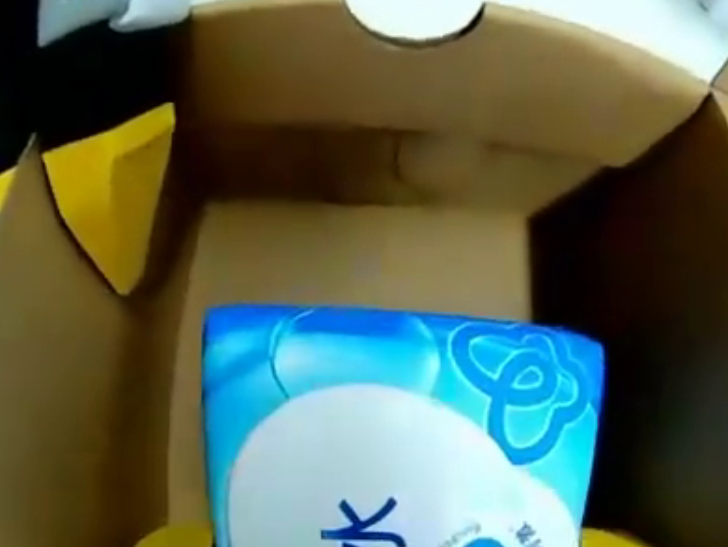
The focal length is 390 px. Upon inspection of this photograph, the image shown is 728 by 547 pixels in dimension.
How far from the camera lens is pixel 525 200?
0.13 m

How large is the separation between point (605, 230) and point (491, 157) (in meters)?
0.05

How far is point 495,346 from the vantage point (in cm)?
7.4

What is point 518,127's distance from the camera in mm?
91

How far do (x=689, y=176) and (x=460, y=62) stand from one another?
0.207ft

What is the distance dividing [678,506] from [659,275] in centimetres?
6.0

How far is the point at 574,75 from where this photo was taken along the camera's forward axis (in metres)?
0.07

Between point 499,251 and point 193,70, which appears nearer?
point 193,70

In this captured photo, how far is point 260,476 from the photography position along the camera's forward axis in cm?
6.2

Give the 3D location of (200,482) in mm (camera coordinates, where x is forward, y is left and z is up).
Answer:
(113, 58, -69)

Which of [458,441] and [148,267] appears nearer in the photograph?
[458,441]

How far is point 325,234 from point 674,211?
113mm

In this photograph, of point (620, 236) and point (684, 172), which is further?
point (620, 236)

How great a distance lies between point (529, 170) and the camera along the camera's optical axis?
0.360 feet

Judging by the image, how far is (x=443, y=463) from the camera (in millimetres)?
62

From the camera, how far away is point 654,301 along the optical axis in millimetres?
85

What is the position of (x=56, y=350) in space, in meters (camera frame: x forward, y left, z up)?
(0.070, 0.072, -0.013)
